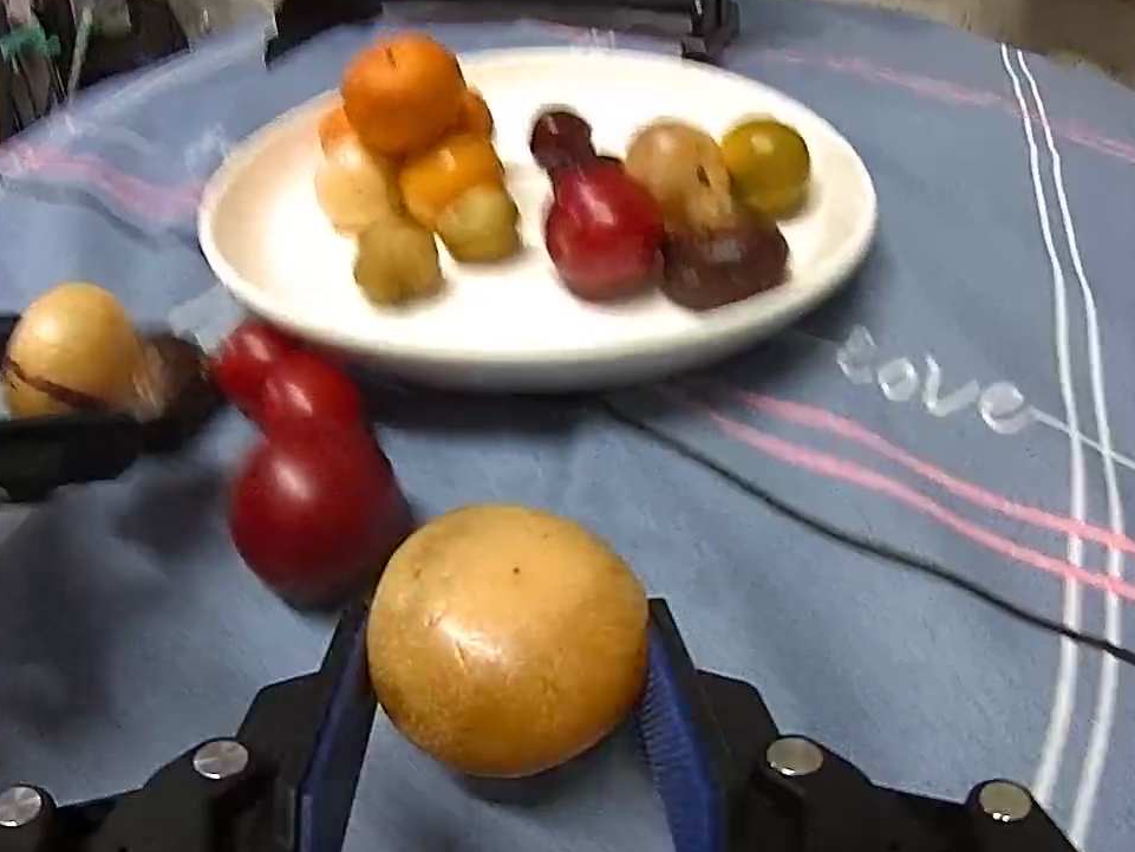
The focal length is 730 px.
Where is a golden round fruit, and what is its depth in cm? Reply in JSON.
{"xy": [504, 637], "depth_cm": 9.8}
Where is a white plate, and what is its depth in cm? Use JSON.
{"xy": [589, 350], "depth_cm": 17.1}
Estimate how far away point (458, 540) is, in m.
0.111
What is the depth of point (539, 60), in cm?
34.2
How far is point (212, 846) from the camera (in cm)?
6.1
